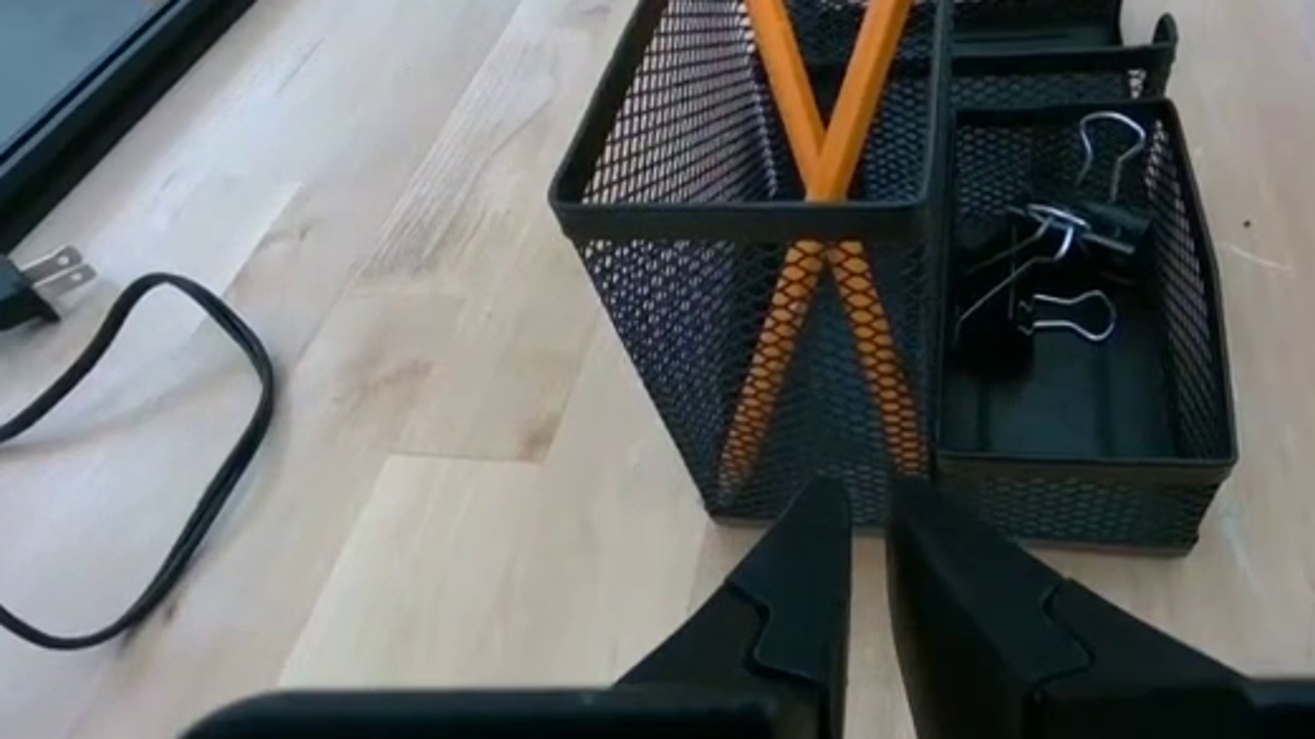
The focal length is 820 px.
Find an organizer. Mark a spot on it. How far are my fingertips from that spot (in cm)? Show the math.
Where the fingertips would meet: at (857, 506), depth ≈ 11.0 cm
Organizer: at (710, 167), depth ≈ 16.4 cm
Forward = object depth - fingertip depth = 16.4 - 11.0 = 5.4 cm
Right of the fingertips ≈ -2.4 cm
Down from the fingertips ≈ -5.8 cm
Total distance = √(forward² + right² + down²) = √(5.4² + (-2.4)² + (-5.8)²) = 8.3 cm
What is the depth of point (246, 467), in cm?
22.6
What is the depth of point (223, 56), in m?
0.377
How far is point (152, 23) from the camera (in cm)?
37.3
